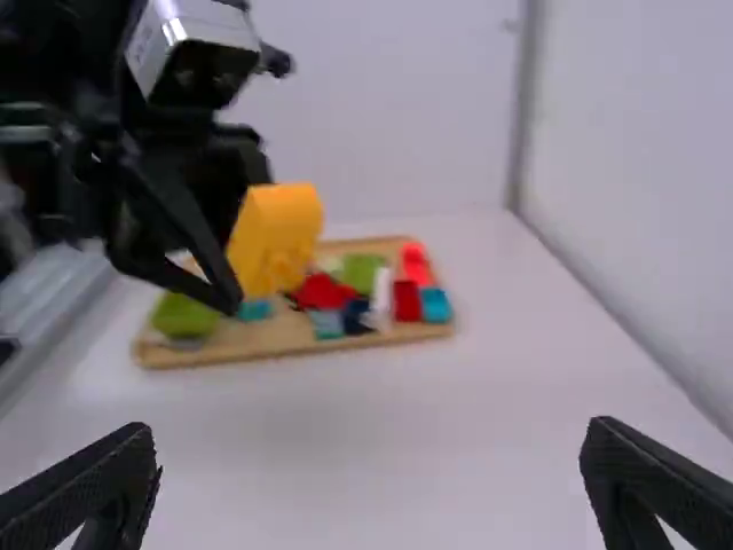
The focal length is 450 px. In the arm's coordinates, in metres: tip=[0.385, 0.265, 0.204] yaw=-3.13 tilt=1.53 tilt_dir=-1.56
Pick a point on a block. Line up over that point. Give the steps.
Block: pixel (275, 232)
Where the gripper would land: below the image
Error right in the image ≈ -0.039 m
Error up in the image ≈ 0.105 m
Image right, in the arm's axes = (cos(yaw), sin(yaw)) = (cos(-3.13), sin(-3.13)) = (-1.000, -0.012)
Image up, in the arm's axes = (-sin(yaw), cos(yaw)) = (0.012, -1.000)
Move = error right · image right + error up · image up = -0.039 · (-1.000, -0.012) + 0.105 · (0.012, -1.000) = (0.040, -0.105) m
Goal = tip + move = (0.385, 0.265) + (0.040, -0.105) = (0.425, 0.160) m
Distance to move = √(0.040² + (-0.105)²) = 0.112 m
Lined up already (within 0.02 m)? 0.112 ≥ 0.02, so no
